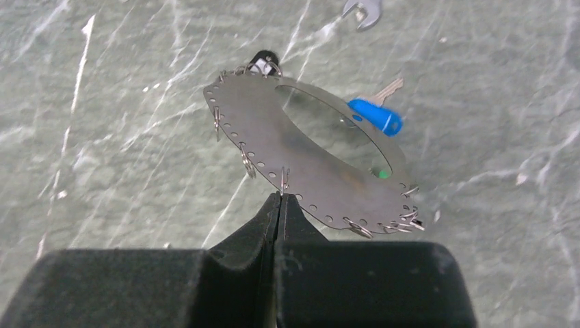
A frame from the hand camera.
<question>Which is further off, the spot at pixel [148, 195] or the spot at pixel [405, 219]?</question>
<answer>The farther one is the spot at pixel [148, 195].</answer>
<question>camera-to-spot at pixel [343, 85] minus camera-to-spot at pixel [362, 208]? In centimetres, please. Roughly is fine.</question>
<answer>Roughly 9 centimeters farther from the camera.</answer>
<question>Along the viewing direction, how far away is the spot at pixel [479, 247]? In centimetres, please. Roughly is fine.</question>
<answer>Looks like 24 centimeters.</answer>
